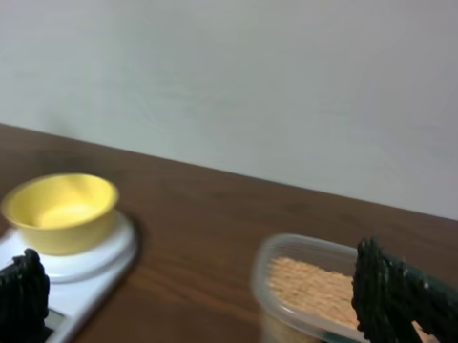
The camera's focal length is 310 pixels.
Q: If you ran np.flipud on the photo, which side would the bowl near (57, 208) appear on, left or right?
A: Left
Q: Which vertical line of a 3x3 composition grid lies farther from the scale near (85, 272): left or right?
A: Right
